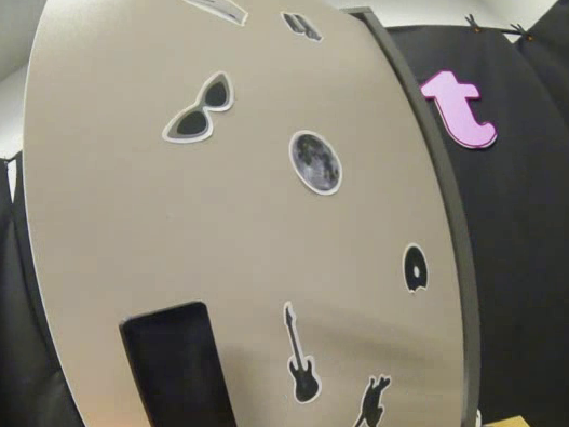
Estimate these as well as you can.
<question>Along the viewing direction, how far away is the point at 51,359 (m)? Roughly is fine. Number only.</question>
<answer>0.85</answer>
<question>Camera distance of the point at 29,312 (m)? Roughly is fine. Number only.</question>
<answer>0.88</answer>
<question>please estimate depth for the point at 41,339
[m] Roughly is fine. Number only.</question>
<answer>0.86</answer>
<question>If I'm looking through this camera, how far away is the point at 476,186 (m)? Roughly is fine. Number only.</question>
<answer>0.86</answer>
<question>For this image, determine the depth of the point at 34,307. [m] Roughly is fine. Number only.</question>
<answer>0.90</answer>
<question>Please give distance of the point at 34,307 from the point at 505,186. [m] Roughly is fine. Number only.</question>
<answer>1.48</answer>
<question>Work out how far the point at 505,186 is from the camera's viewpoint. [m] Roughly is fine. Number only.</question>
<answer>0.84</answer>
